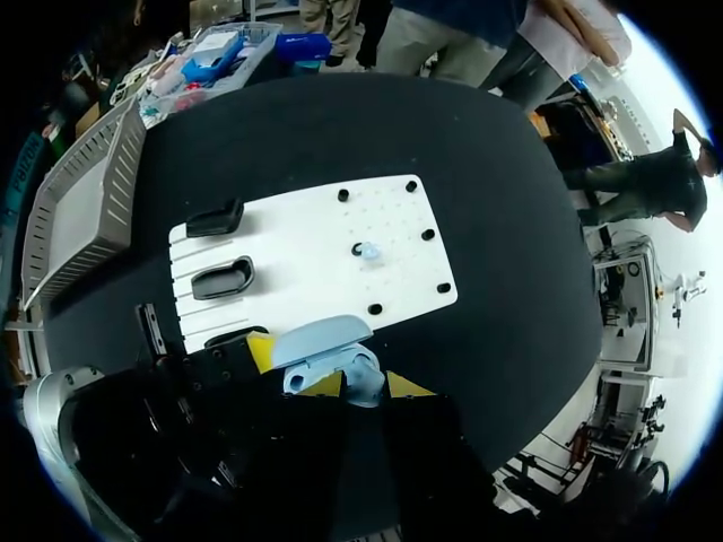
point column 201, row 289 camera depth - 17.4 cm
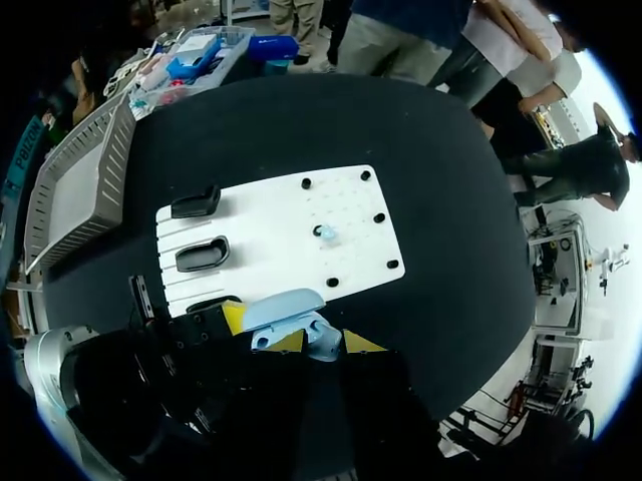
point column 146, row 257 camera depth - 20.3 cm
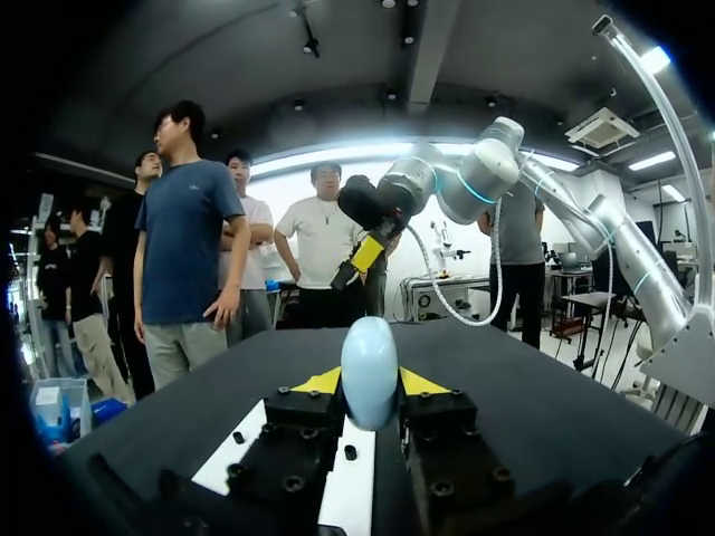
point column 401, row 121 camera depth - 275.4 cm
